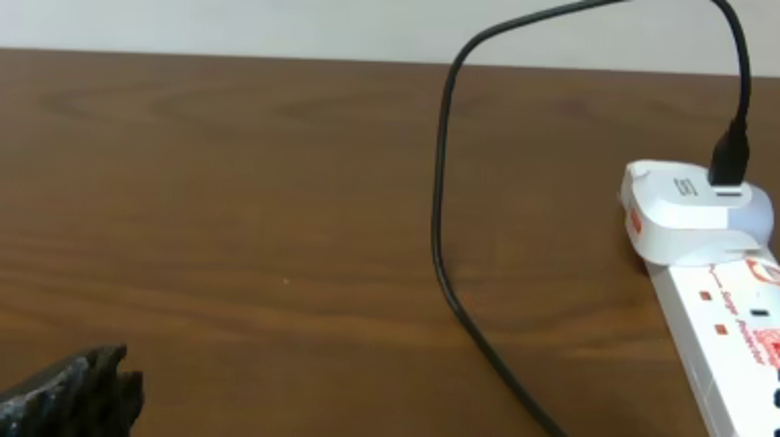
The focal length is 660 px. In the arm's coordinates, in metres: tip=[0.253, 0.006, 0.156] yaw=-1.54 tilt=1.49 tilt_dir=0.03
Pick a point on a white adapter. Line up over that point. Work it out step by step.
White adapter: pixel (699, 227)
Spot straight below the gripper: below the image
Offset right in the image ≈ 0.127 m
Offset up in the image ≈ 0.206 m
Image right, in the arm's axes = (cos(yaw), sin(yaw)) = (cos(-1.54), sin(-1.54)) = (0.031, -1.000)
Image up, in the arm's axes = (-sin(yaw), cos(yaw)) = (1.000, 0.031)
Move = offset right · image right + offset up · image up = 0.127 · (0.031, -1.000) + 0.206 · (1.000, 0.031) = (0.210, -0.121) m
Goal = tip + move = (0.253, 0.006) + (0.210, -0.121) = (0.463, -0.115) m
Distance to move = √(0.210² + (-0.121)²) = 0.242 m
Already lined up (within 0.02 m)? 0.242 ≥ 0.02, so no
